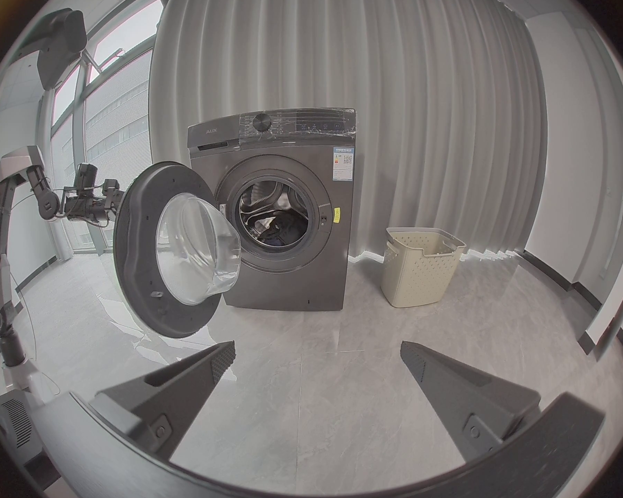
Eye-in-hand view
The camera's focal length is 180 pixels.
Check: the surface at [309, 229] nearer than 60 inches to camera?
yes
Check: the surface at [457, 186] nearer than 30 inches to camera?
no
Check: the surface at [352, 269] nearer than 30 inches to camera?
no
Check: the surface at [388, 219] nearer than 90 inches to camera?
yes
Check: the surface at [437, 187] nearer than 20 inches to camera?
no
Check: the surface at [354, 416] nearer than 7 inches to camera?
no
